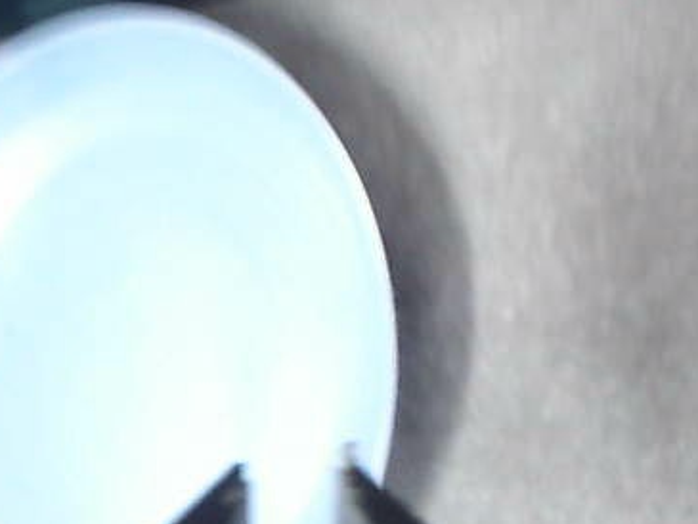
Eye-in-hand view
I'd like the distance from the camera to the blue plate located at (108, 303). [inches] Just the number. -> 10.4
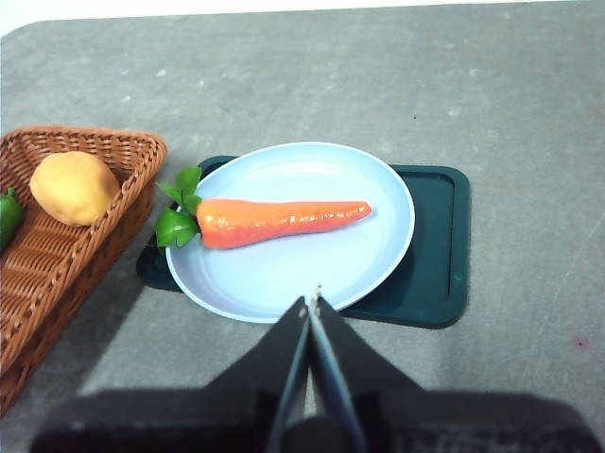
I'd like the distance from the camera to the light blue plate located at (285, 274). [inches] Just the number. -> 13.1
